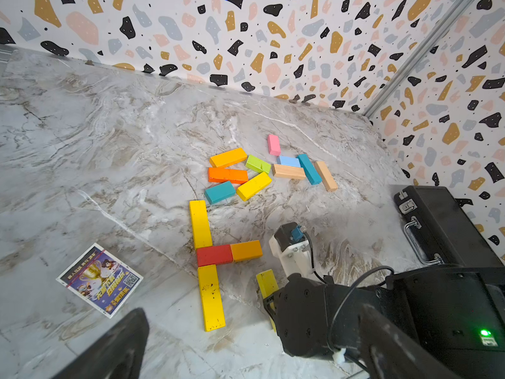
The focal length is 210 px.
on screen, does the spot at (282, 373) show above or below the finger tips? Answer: The spot at (282, 373) appears below the finger tips in the shot.
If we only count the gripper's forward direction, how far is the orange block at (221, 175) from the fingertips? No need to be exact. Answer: The orange block at (221, 175) is 37 centimetres ahead.
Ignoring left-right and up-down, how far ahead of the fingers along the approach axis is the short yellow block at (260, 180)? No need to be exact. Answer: The short yellow block at (260, 180): 39 centimetres.
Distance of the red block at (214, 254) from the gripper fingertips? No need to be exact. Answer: About 28 centimetres straight-line.
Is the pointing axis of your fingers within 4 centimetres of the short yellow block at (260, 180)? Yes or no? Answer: no
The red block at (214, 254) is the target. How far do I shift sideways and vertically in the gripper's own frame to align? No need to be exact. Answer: The sideways and vertical offset from the gripper's axis to the red block at (214, 254) is 6 centimetres to the left and 16 centimetres down.
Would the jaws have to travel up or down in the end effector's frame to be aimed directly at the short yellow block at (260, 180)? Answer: You'd move down.
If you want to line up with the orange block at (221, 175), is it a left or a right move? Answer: For the orange block at (221, 175), it's left.
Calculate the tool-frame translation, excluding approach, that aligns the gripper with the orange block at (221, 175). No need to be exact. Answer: It's 7 centimetres to the left and 8 centimetres down in the gripper's frame.
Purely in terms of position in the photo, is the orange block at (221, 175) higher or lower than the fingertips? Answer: In the photo, the orange block at (221, 175) appears higher than the fingertips.
